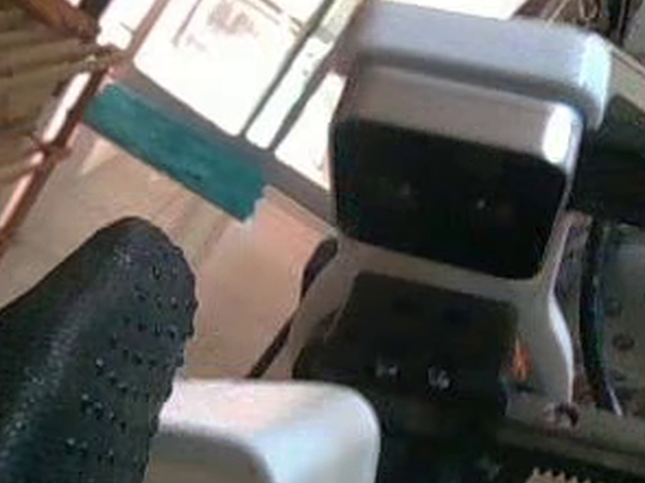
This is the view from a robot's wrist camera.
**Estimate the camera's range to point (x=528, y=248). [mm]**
The estimated depth of point (x=528, y=248) from the camera is 169 mm.

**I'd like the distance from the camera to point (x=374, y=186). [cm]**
Point (x=374, y=186) is at a depth of 17.0 cm.

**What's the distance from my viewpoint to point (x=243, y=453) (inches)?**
Relative to the camera, point (x=243, y=453) sits at a depth of 4.0 in.

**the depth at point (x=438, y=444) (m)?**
Point (x=438, y=444) is at a depth of 0.173 m.

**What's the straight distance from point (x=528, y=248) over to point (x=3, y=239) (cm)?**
From point (x=528, y=248) to point (x=3, y=239) it is 119.9 cm.

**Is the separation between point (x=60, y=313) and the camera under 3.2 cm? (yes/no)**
No.

